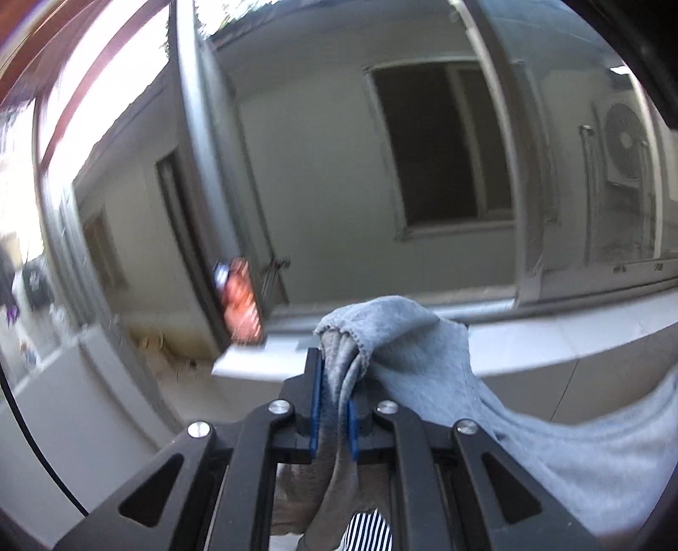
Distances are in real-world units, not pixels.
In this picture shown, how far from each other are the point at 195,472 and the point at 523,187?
47.4 centimetres

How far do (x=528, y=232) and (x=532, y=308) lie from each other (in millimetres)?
129

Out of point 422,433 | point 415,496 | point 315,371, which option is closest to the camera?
point 415,496

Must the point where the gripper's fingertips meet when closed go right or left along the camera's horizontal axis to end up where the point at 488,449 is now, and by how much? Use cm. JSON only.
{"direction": "right", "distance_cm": 4.4}

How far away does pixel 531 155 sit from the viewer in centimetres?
28.2

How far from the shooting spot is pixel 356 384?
0.096 metres

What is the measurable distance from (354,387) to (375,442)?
0.095 feet

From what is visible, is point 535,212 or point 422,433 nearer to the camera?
point 422,433

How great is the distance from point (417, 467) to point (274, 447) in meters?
0.040

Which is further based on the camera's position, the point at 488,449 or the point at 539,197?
the point at 539,197

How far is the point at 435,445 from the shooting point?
0.210 ft

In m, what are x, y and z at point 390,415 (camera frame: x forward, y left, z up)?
(0.074, -0.018, -0.041)

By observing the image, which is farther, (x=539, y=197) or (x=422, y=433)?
(x=539, y=197)

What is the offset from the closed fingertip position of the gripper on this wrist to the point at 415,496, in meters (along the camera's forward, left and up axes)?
(-0.088, -0.019, -0.012)

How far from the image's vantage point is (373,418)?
0.076 meters

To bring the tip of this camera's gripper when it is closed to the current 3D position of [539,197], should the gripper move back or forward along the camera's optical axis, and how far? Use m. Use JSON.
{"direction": "forward", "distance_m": 0.174}

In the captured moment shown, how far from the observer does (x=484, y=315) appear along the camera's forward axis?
37.6 centimetres

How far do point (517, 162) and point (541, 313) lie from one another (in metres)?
0.254

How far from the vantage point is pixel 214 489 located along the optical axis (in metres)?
0.051

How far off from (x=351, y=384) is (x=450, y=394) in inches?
2.79

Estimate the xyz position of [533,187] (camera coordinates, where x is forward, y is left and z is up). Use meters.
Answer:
(0.302, -0.319, 0.158)

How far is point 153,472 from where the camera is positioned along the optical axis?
0.042 meters

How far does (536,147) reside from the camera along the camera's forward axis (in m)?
0.272

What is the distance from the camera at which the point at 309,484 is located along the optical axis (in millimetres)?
104

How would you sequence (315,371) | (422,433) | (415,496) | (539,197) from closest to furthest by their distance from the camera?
(415,496) < (422,433) < (315,371) < (539,197)

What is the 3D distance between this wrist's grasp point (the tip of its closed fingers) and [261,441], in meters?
0.074

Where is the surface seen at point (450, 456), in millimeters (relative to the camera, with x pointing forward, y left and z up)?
(61, -36, -52)
